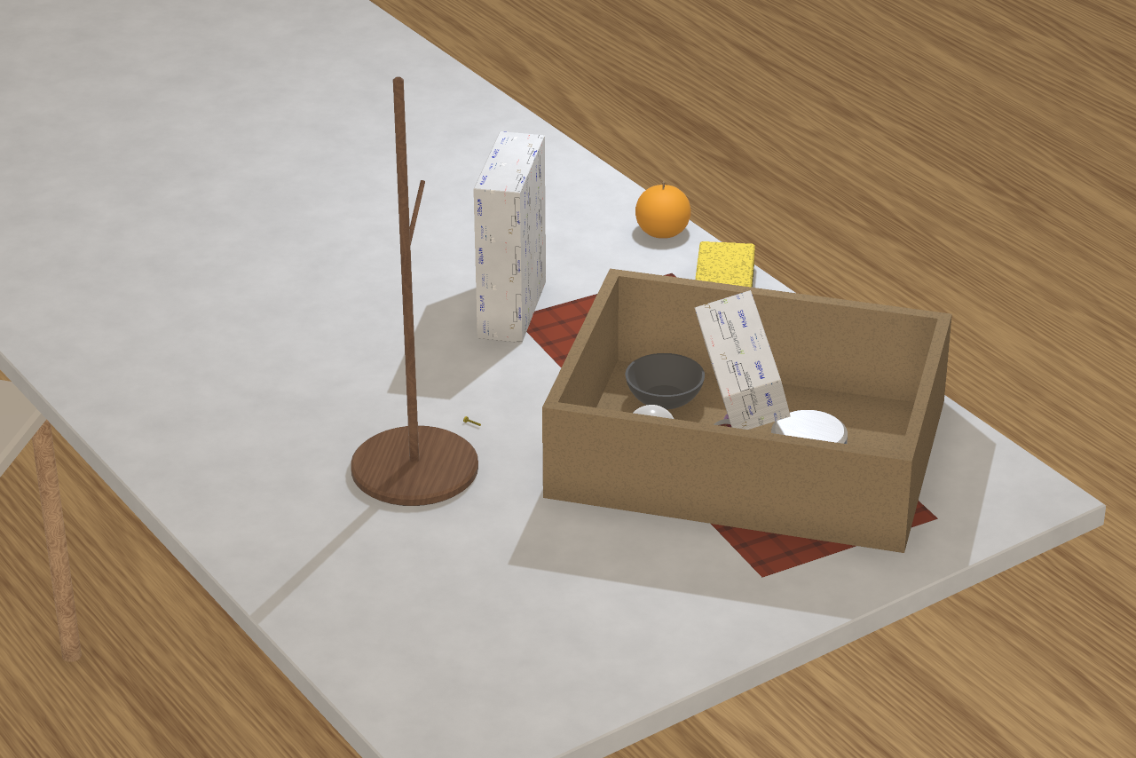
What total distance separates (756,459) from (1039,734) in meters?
1.129

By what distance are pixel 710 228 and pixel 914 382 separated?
192.2 cm

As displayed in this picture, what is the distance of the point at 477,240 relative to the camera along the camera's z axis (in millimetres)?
3113

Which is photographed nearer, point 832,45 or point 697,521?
point 697,521

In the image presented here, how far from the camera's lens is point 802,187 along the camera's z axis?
5.077 m

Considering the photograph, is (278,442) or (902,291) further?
(902,291)

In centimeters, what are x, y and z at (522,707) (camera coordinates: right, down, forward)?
(-4.5, 32.5, 262.1)

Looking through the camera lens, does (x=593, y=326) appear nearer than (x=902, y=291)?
Yes

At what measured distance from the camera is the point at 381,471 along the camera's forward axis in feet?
9.629

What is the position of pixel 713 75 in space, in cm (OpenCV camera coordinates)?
(30.0, -62.8, 547.5)

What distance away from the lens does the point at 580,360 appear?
294.2 cm

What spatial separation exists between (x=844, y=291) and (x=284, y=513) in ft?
6.737

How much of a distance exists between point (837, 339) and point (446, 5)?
2.872 metres

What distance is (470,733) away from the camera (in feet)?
8.495

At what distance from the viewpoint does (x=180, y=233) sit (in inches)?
133.91

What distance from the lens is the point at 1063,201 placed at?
5030 mm

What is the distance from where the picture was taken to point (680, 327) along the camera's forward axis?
309.4 centimetres

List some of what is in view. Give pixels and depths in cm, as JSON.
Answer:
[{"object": "bowl", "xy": [665, 379], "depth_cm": 309.3}]
